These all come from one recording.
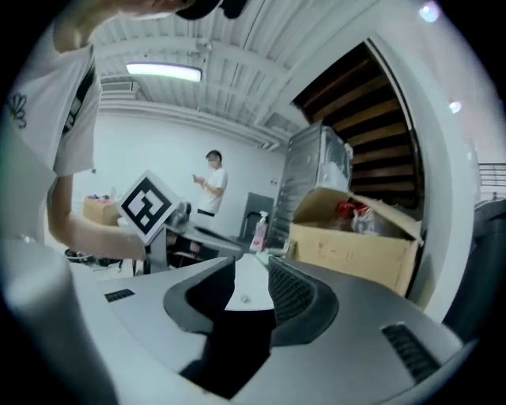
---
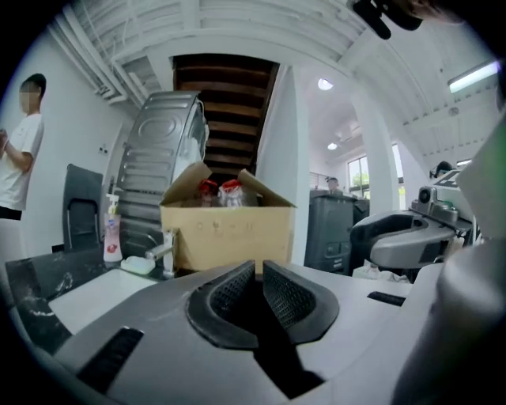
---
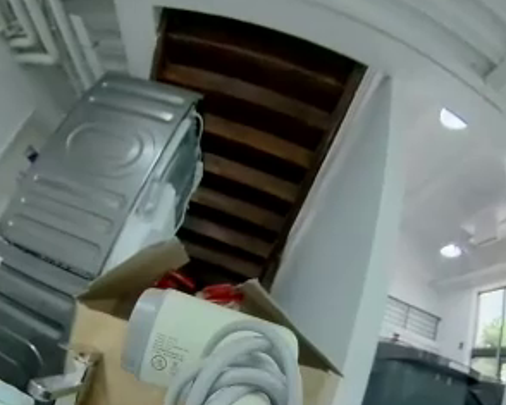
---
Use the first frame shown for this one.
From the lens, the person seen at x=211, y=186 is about 152 cm away.
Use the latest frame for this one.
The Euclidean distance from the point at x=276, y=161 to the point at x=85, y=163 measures 128 cm.
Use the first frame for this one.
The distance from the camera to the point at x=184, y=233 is 13 cm.
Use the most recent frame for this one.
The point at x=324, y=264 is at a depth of 123 cm.
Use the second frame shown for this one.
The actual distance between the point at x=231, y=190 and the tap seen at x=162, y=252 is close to 48 cm.
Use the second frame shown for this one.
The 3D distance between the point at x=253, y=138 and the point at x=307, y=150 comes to 122 cm.
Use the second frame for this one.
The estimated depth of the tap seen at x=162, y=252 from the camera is 29 cm.
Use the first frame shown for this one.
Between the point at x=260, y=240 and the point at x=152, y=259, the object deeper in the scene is the point at x=260, y=240.
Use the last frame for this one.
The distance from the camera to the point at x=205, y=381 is 9 cm.
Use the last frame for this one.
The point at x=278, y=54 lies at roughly 161 cm from the camera.
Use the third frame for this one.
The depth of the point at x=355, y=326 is 70 cm.
